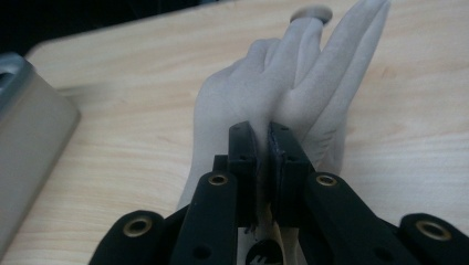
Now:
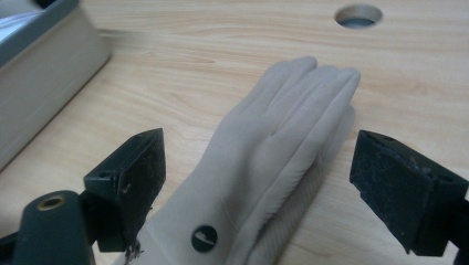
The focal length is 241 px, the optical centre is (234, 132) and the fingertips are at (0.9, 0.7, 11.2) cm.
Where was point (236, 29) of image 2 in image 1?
[201, 56]
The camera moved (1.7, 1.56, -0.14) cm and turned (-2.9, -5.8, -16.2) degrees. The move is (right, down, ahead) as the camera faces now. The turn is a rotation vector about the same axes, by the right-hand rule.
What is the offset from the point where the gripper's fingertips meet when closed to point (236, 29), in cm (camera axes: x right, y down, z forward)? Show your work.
In image 1: (201, 56)
Lens distortion: small
With the camera's turn undone = (201, 56) rotated by (2.9, 5.8, 16.2) degrees = (249, 40)
Disparity in x = 249 − 236 = 13 px
Pixels from centre = 249 − 234 = 15 px
Depth = (focal length × move right − pixels from centre × move ahead) / disparity = (241 × 1.7 − 15 × (-0.14)) / 13 = (409.7 − (-2.1)) / 13 = 411.8 / 13 = 31.7 cm
Right of the camera = (x − centre x) × depth / focal length = (236 − 234) × 31.7 / 241 = 0.3 cm
Down from the camera = (y − centre y) × depth / focal length = (29 − 132) × 31.7 / 241 = -13.5 cm
From the fingertips = (right, down, depth) − fingertips = (0.3, -13.5, 31.7) − (0.9, 0.7, 11.2) = (-0.6, -14.2, 20.5) cm
Would the fingertips close on that exact spot? no
